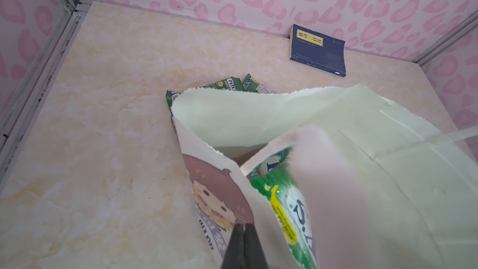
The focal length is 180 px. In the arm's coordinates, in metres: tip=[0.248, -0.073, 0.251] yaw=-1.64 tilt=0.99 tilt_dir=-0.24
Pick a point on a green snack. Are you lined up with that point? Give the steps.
Green snack: at (275, 185)
Going straight down, the gripper lands at: (205, 237)
Offset right in the image ≈ 0.029 m
Offset up in the image ≈ 0.029 m
Image right, in the arm's axes = (cos(yaw), sin(yaw)) = (cos(-1.64), sin(-1.64)) = (-0.069, -0.998)
Image up, in the arm's axes = (-sin(yaw), cos(yaw)) = (0.998, -0.069)
Move = offset right × image right + offset up × image up = 0.029 × (-0.069, -0.998) + 0.029 × (0.998, -0.069) = (0.027, -0.031) m
Target = tip + move = (0.248, -0.073) + (0.027, -0.031) = (0.275, -0.104) m
Distance to move = √(0.027² + (-0.031)²) = 0.041 m
Lined up (within 0.02 m)? 0.041 ≥ 0.02, so no
